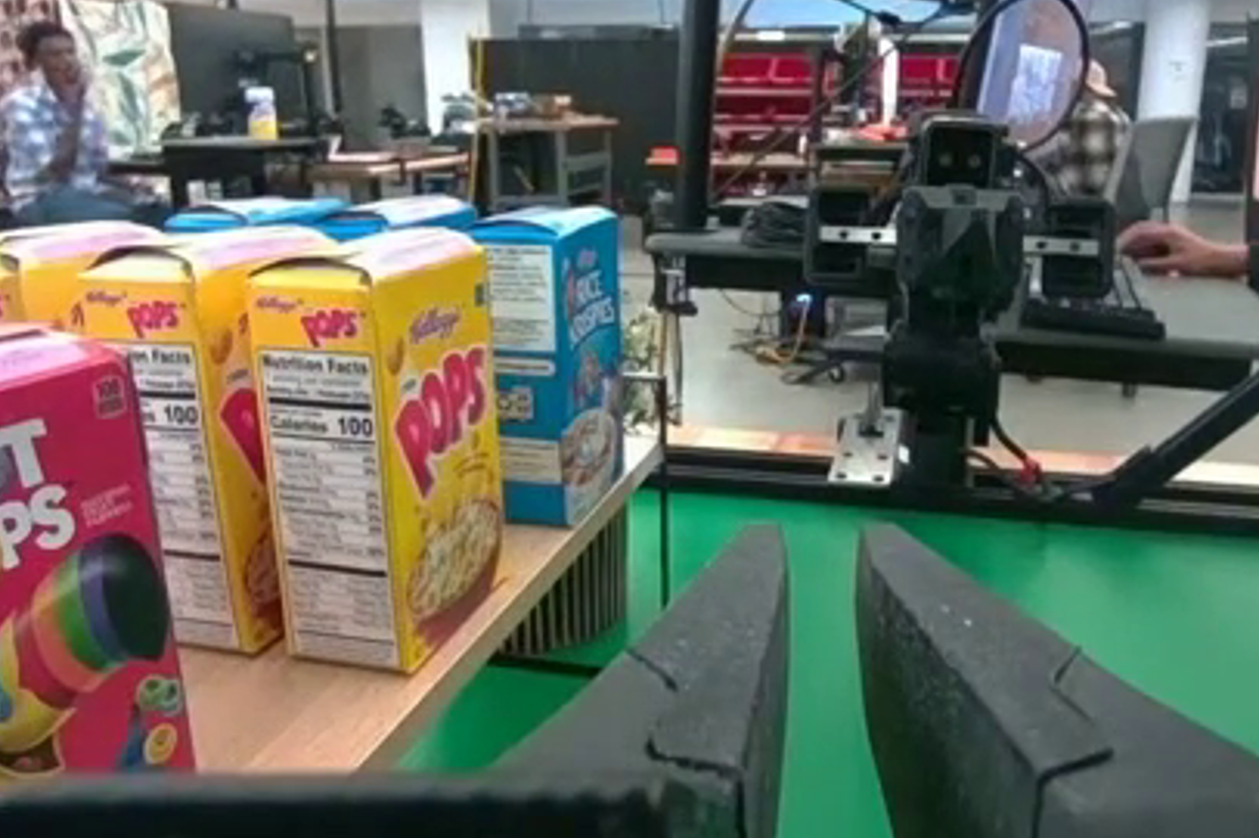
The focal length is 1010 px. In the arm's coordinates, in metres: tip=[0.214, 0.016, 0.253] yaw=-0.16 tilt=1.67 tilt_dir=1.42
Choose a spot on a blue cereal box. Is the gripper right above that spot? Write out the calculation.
Blue cereal box: at (553, 243)
Spot straight below the gripper: below the image
Error right in the image ≈ -0.077 m
Error up in the image ≈ 0.265 m
Image right, in the arm's axes = (cos(yaw), sin(yaw)) = (cos(-0.16), sin(-0.16)) = (0.987, -0.159)
Image up, in the arm's axes = (-sin(yaw), cos(yaw)) = (0.159, 0.987)
Move = error right × image right + error up × image up = -0.077 × (0.987, -0.159) + 0.265 × (0.159, 0.987) = (-0.034, 0.274) m
New position = tip + move = (0.214, 0.016) + (-0.034, 0.274) = (0.180, 0.290) m
Length of the move = √((-0.034)² + 0.274²) = 0.276 m
Lined up (within 0.02 m)? 0.276 ≥ 0.02, so no
